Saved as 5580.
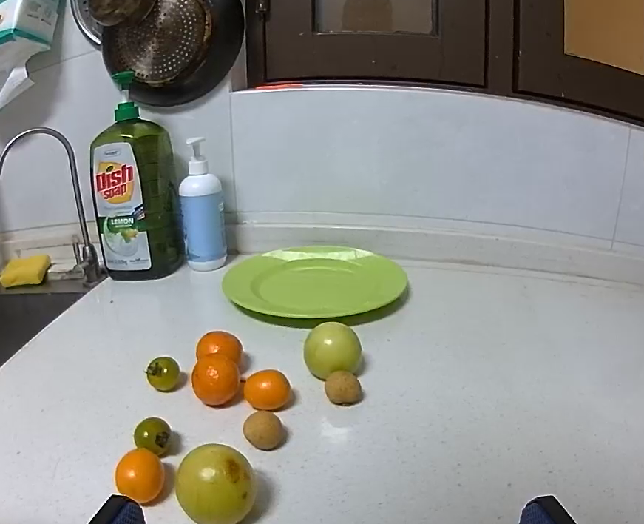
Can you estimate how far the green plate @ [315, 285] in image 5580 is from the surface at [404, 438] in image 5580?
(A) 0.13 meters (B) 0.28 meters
(B)

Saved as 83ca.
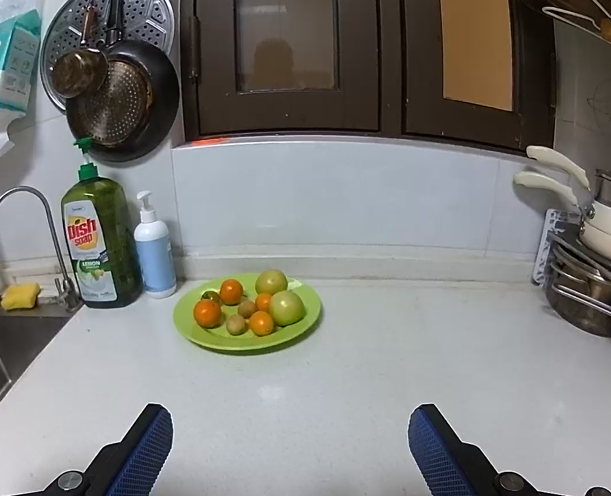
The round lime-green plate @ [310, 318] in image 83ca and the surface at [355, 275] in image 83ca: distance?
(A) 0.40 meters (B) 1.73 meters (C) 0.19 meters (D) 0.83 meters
(C)

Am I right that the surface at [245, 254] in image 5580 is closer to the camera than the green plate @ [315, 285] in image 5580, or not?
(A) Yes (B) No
(B)

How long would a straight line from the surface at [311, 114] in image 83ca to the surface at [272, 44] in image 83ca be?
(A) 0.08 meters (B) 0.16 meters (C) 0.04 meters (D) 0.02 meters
(B)

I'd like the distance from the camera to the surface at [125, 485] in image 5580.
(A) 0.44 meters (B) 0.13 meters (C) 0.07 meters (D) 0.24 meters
(D)

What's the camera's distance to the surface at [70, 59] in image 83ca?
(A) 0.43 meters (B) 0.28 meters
(A)

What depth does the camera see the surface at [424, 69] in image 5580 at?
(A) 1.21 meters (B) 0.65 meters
(B)

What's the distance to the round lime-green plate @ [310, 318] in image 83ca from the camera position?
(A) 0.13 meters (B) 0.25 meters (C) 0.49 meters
(C)

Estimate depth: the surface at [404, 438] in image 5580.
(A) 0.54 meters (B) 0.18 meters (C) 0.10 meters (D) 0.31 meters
(D)

